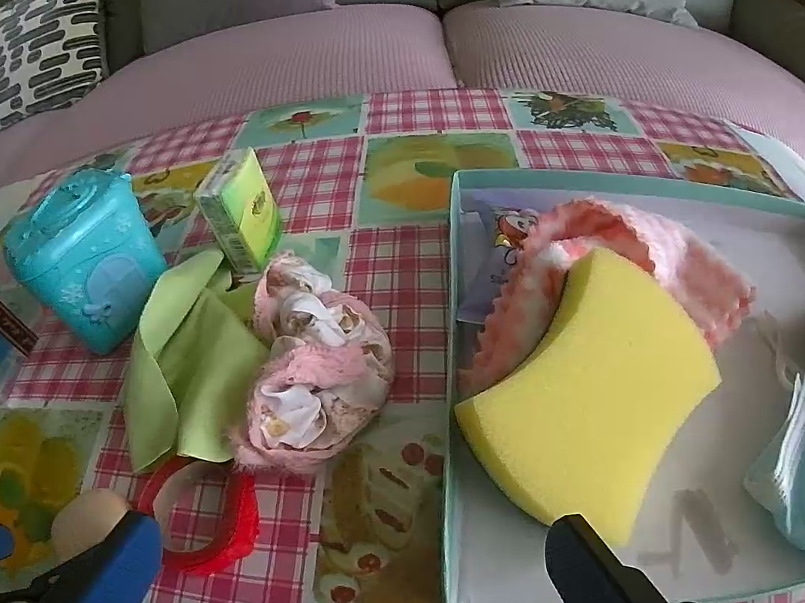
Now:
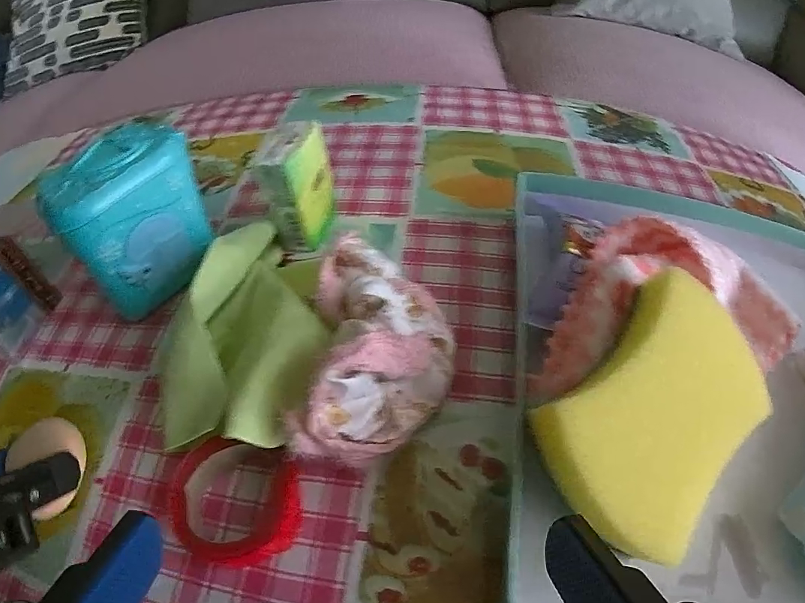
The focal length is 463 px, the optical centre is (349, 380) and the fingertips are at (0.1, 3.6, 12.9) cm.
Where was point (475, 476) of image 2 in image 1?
[420, 473]
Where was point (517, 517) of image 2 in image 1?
[454, 509]
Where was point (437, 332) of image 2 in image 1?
[372, 339]
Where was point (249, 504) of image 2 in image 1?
[211, 515]
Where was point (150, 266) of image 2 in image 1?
[110, 303]
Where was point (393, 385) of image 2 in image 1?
[328, 394]
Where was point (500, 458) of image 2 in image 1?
[441, 454]
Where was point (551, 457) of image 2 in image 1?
[478, 449]
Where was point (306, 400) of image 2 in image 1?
[245, 415]
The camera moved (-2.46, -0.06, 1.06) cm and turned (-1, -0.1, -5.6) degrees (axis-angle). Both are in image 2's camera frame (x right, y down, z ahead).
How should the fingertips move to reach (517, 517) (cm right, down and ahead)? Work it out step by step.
In image 1: (454, 509)
Lens distortion: too large to triangulate
Depth ≈ 13.6 cm
Right of the camera ≈ 5.3 cm
Down from the camera ≈ 4.3 cm
Offset = (right, down, depth) - fingertips = (5.3, 4.3, 13.6) - (0.1, 3.6, 12.9) = (5.2, 0.7, 0.7) cm
Would the fingertips close on that exact spot? no
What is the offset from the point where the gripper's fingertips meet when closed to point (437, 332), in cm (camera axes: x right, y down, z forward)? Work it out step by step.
In image 1: (372, 339)
Lens distortion: small
With the camera's turn undone = (372, 339) rotated by (1, 0.1, 5.6) degrees = (377, 333)
Parallax in x = 377 - 437 = -60 px
Pixels from centre = 377 - 349 = 28 px
Depth = (focal length · move right - pixels from centre · move ahead) / parallax = (463 · (-2.46) - 28 · 1.06) / (-60) = (-1138.98 - 29.68) / (-60) = -1168.66 / (-60) = 19.5 cm
Right of the camera = (x - centre x) · depth / focal length = (437 - 349) · 19.5 / 463 = 3.7 cm
Down from the camera = (y - centre y) · depth / focal length = (332 - 380) · 19.5 / 463 = -2.0 cm
Offset = (right, down, depth) - fingertips = (3.7, -2.0, 19.5) - (0.1, 3.6, 12.9) = (3.6, -5.6, 6.6) cm
Would the fingertips close on that exact spot? no
